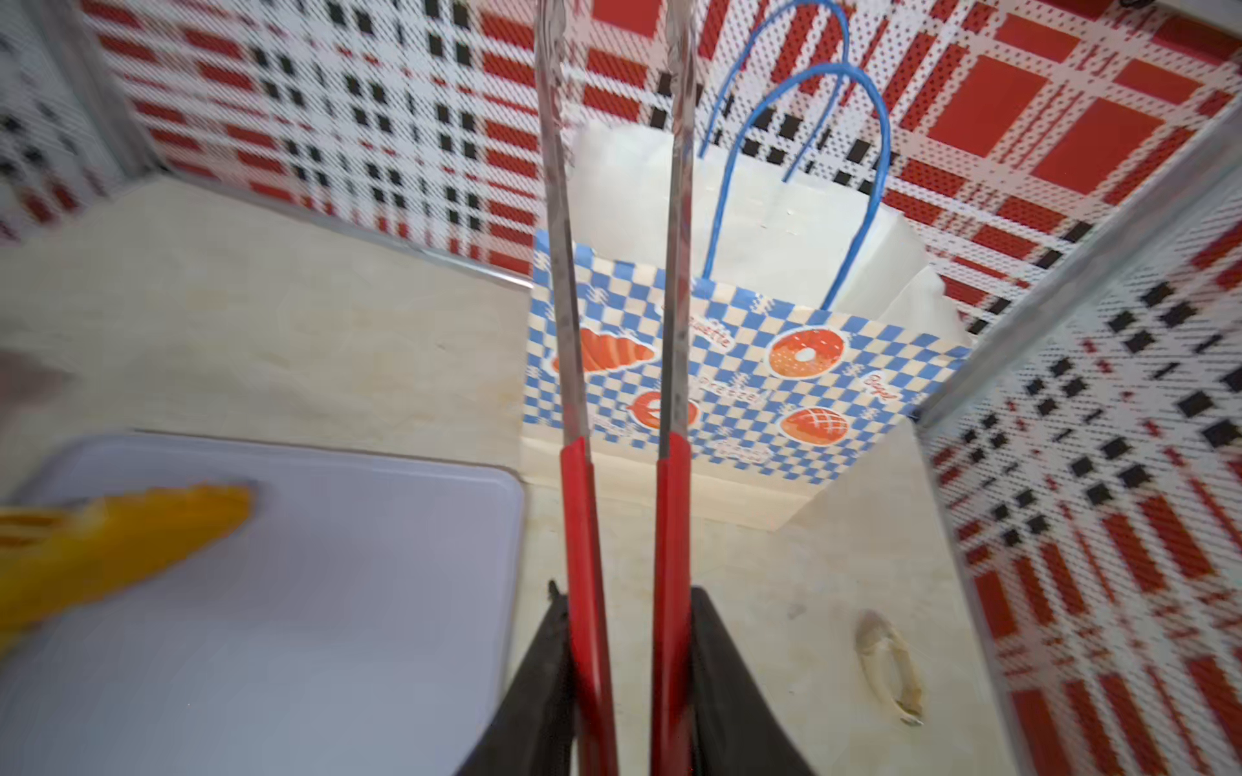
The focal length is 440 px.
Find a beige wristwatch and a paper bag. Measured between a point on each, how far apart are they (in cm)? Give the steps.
Beige wristwatch: pixel (888, 665), depth ≈ 38.9 cm
Paper bag: pixel (739, 377), depth ≈ 29.3 cm
Offset in the image plane ≈ 28.8 cm
Depth offset = 38.9 - 29.3 = 9.6 cm
Total distance = √(offset in the image plane² + depth offset²) = √(28.8² + 9.6²) = 30.4 cm
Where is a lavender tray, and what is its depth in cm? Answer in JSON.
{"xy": [336, 604], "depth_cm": 34.1}
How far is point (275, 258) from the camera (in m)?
0.555
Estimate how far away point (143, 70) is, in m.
0.542
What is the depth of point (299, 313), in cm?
50.9
